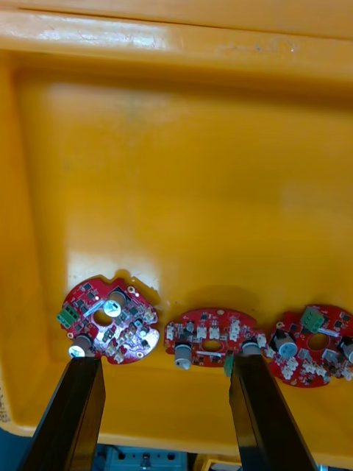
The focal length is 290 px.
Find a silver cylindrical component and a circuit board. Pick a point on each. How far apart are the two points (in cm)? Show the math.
Silver cylindrical component: pixel (182, 355), depth ≈ 25.7 cm
Circuit board: pixel (132, 334), depth ≈ 25.6 cm
Gap across the image ≈ 4.9 cm
Depth gap = 25.7 - 25.6 = 0.1 cm
Total distance = sqrt(gap across the image^2 + depth gap^2) = sqrt(4.9^2 + 0.1^2) = 4.9 cm
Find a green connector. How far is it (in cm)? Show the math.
Pixel: (312, 319)
Edge pixels: (306, 327), (318, 311)
Apparent span = sqrt((318 - 306)^2 + (327 - 311)^2) = 20 px
Physical span ≈ 1.7 cm
Depth = focal length * physical span / apparent span = 290 * 1.7 / 20 = 24.6 cm
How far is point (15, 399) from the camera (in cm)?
23.7
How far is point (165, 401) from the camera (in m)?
0.28
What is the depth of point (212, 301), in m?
0.26
